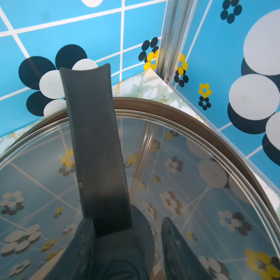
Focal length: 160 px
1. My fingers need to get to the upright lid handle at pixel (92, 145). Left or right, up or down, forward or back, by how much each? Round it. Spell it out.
left by two centimetres, up by four centimetres and forward by two centimetres
